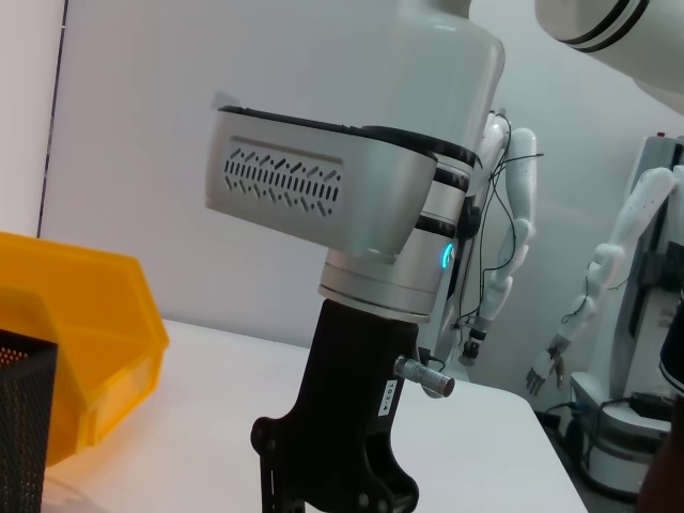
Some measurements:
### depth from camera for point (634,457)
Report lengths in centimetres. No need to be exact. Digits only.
229

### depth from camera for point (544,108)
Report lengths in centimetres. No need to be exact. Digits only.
271

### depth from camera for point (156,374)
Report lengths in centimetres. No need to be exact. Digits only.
49

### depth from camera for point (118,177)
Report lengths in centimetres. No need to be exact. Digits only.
77

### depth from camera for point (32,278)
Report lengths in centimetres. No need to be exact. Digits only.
49

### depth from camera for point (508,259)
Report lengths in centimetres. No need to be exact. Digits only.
224

